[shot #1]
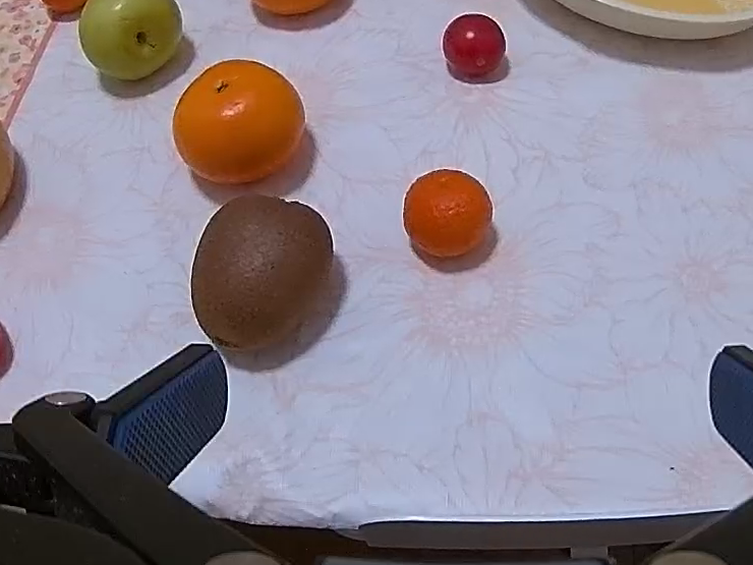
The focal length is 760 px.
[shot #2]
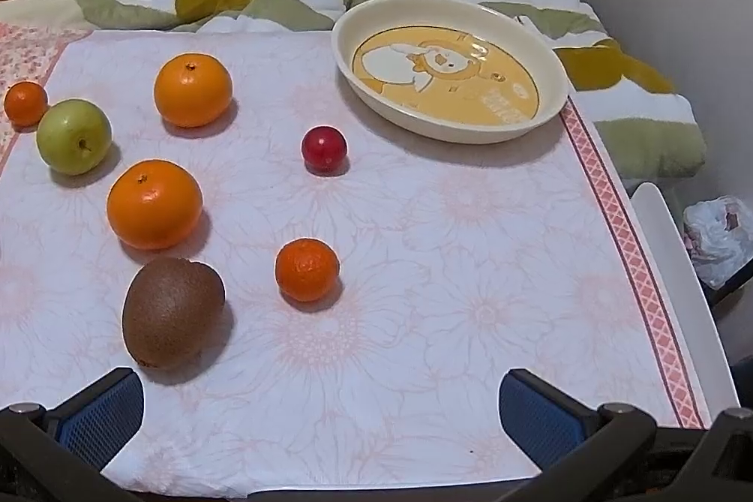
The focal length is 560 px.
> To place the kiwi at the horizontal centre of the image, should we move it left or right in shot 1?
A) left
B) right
B)
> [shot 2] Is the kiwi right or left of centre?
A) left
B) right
A)
